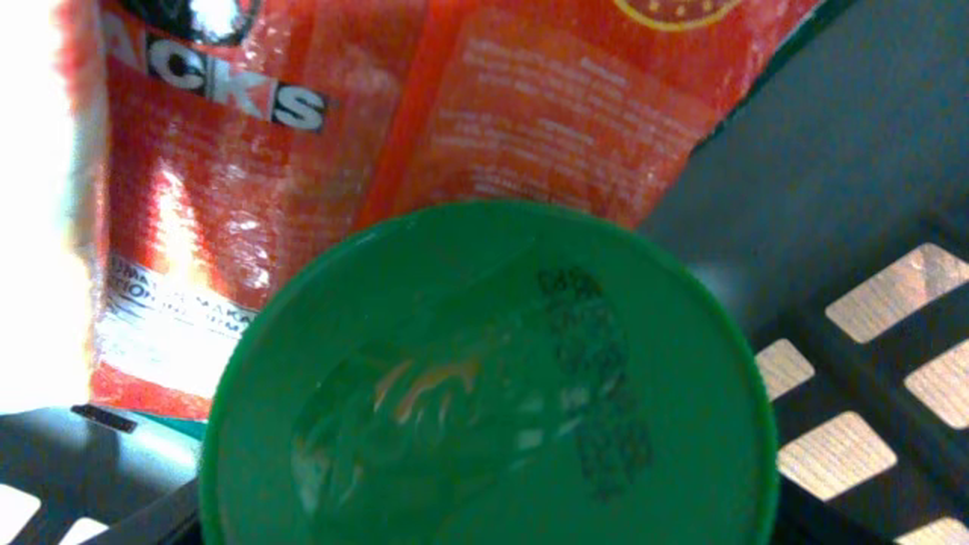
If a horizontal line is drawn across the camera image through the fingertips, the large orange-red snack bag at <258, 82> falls above it.
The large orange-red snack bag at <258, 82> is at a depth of 61 millimetres.
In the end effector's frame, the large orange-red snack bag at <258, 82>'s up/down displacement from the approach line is 67 millimetres up.
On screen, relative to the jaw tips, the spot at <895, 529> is lower.
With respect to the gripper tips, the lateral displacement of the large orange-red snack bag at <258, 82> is 28 millimetres to the left.
